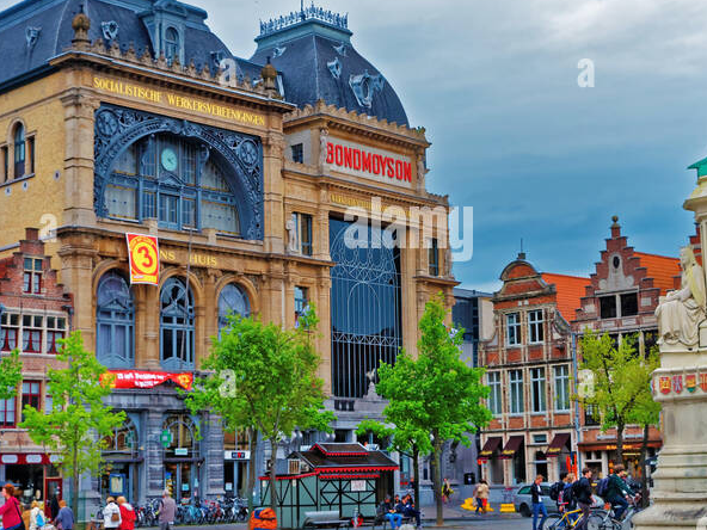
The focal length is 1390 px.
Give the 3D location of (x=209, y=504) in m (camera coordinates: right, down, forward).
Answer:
(-6.24, 10.41, 60.52)

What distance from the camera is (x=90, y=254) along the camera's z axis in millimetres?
61172

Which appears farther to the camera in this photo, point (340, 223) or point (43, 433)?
point (340, 223)

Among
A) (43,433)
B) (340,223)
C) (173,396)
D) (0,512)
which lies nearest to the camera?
(0,512)

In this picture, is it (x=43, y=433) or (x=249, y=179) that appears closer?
(x=43, y=433)

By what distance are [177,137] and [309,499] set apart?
933 inches

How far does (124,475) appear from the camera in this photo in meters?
61.1

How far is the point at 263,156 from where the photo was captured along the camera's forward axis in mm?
69820

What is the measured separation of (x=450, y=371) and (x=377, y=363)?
65.8ft

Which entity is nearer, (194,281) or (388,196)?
(194,281)

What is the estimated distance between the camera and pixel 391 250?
255ft

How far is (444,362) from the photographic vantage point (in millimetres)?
55566

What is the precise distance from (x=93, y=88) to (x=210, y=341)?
12.7 metres

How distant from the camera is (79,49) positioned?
202 feet

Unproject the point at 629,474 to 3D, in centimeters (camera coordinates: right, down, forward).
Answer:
(1334, 1011, 6645)

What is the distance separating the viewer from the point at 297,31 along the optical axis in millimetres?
79641

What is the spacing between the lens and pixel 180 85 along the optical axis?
217 feet

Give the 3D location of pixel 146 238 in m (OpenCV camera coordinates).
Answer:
(-9.27, -1.20, 62.72)

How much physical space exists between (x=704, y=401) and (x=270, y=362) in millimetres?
37020

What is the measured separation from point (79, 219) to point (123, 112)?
5.86m

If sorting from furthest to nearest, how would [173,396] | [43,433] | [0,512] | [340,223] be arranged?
1. [340,223]
2. [173,396]
3. [43,433]
4. [0,512]

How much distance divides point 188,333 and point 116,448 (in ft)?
23.8

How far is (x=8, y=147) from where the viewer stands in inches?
2560
